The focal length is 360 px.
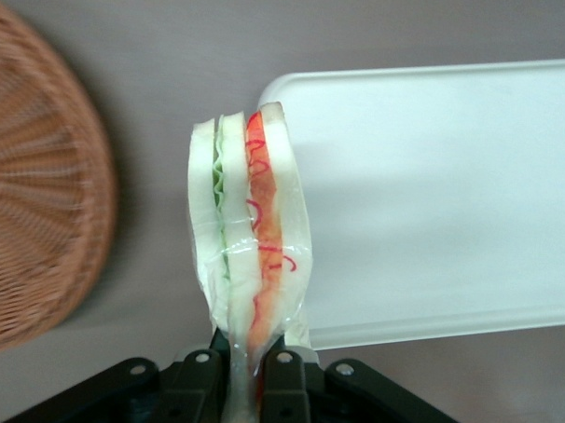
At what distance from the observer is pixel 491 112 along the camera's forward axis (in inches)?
13.06

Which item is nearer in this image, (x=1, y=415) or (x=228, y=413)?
(x=228, y=413)

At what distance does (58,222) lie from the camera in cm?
31.3

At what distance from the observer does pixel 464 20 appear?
0.313 meters

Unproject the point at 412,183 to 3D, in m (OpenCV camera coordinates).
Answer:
(0.123, -0.027, 0.341)

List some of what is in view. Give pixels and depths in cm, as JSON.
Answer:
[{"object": "sandwich", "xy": [249, 227], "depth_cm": 14.5}, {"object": "tray", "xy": [447, 199], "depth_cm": 34.8}, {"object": "basket", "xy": [32, 190], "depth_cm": 30.6}]

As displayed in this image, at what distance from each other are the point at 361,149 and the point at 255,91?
10.7cm

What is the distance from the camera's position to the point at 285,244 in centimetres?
14.1

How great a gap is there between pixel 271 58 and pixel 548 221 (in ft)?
1.034

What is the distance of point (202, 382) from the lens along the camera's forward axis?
0.336ft

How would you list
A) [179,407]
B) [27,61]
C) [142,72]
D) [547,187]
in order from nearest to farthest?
[179,407] < [27,61] < [142,72] < [547,187]

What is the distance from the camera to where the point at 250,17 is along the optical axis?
0.300 meters

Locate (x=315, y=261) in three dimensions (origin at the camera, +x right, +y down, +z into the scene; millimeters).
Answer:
(32, 49, 352)

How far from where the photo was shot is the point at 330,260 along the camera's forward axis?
1.158 ft

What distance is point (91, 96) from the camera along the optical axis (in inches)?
11.92

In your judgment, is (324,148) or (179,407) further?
(324,148)

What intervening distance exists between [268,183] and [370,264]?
0.232m

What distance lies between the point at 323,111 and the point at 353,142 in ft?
0.127
